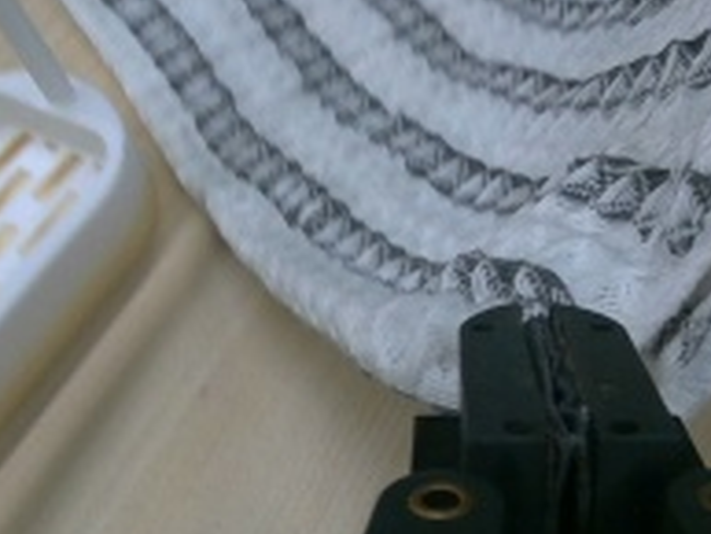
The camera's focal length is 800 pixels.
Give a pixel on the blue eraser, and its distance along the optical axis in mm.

Not in this picture

